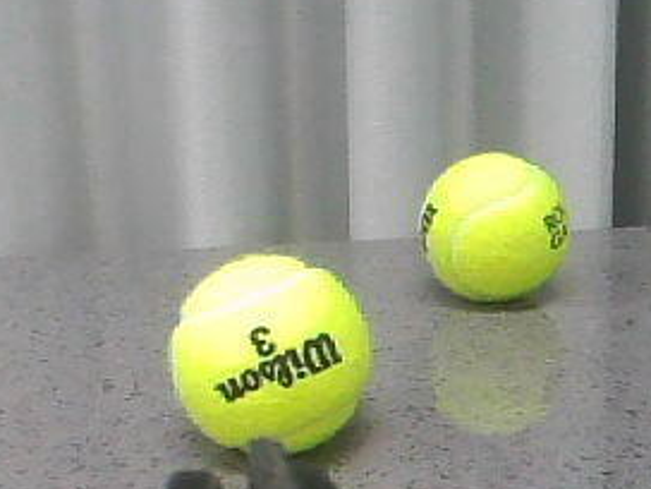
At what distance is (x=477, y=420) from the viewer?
0.423m

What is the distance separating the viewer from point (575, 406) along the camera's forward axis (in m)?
0.432

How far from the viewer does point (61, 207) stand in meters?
0.676

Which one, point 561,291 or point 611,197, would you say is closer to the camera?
point 561,291

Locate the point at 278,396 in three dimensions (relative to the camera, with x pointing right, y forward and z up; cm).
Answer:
(-1.5, 37.1, -4.8)

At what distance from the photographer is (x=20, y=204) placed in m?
0.672

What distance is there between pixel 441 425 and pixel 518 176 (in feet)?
0.504

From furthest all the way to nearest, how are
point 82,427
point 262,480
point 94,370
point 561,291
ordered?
point 561,291, point 94,370, point 82,427, point 262,480

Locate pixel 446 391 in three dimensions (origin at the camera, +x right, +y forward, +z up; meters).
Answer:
(0.046, 0.449, -0.056)

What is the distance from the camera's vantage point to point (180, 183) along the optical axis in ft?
2.187

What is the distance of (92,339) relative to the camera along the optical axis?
0.530 metres

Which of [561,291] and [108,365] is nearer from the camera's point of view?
[108,365]

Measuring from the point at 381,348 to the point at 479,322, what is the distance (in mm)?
54

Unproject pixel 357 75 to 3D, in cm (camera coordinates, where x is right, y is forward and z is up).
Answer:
(1.7, 65.2, 9.3)

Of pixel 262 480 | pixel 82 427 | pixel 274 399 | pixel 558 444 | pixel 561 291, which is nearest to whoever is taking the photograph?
pixel 262 480

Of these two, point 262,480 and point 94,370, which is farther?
point 94,370

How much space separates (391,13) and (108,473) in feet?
1.102

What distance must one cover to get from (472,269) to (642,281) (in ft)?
0.321

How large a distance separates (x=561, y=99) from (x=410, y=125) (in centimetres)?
8.3

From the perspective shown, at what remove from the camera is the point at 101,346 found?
51.8cm

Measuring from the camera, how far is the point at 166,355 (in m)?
0.504

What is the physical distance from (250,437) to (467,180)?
20.2cm

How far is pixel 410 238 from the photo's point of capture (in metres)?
0.674
